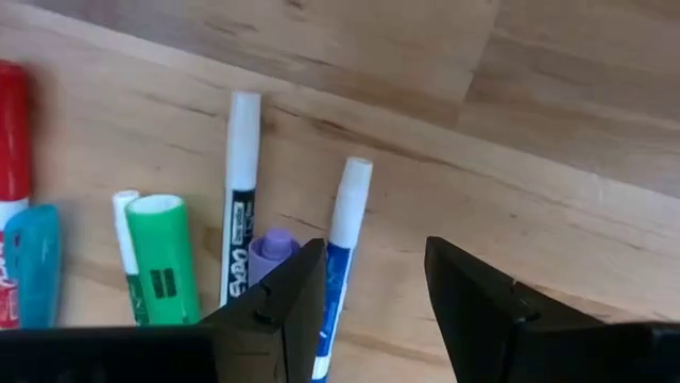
Euclidean distance to the purple marker at (270, 255) from fingertips ... 38 mm
lateral move to align with the white-barrelled marker at (239, 192) ... Left 45 mm
fingertip move to the green marker at (160, 255) ... Left 73 mm / down 6 mm / forward 8 mm
the white-barrelled marker at (239, 192) ahead of fingertips along the gripper's pointing direction ... 11 mm
Wrist-cam up/down from the tool axis toward the white-barrelled marker at (239, 192) ... Up
